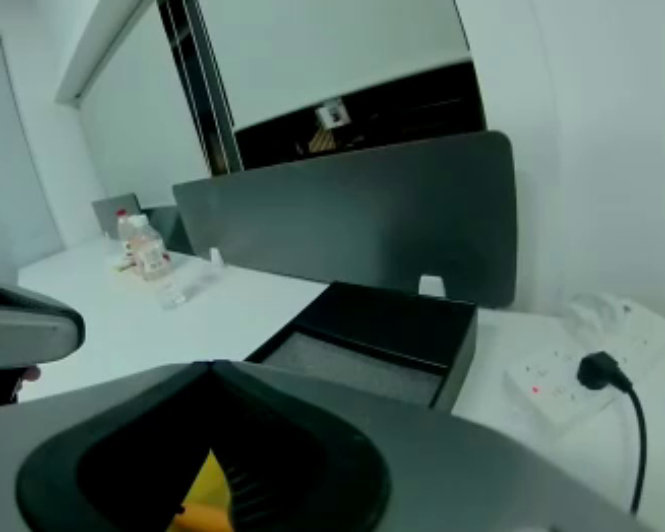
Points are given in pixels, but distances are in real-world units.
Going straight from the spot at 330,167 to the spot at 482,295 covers 11.6 inches.
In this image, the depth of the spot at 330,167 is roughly 19.2 inches.
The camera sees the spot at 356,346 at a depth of 14.3 inches.
